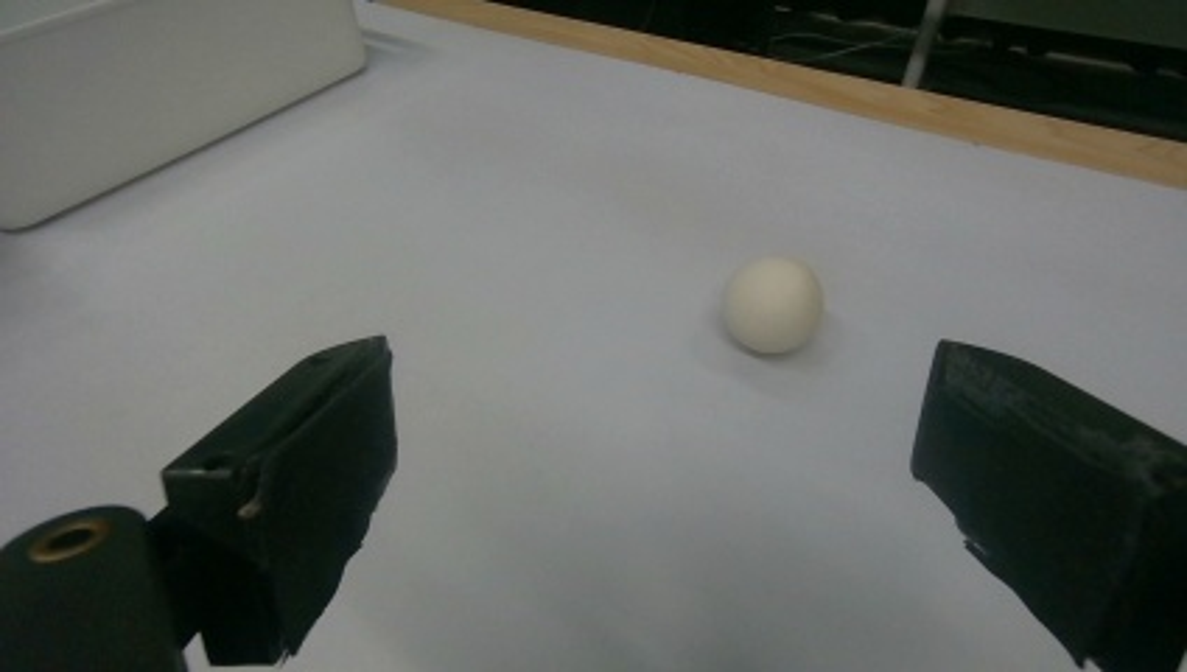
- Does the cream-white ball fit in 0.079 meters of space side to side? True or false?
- True
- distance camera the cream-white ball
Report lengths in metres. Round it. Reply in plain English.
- The camera sees the cream-white ball at a depth of 0.24 meters.
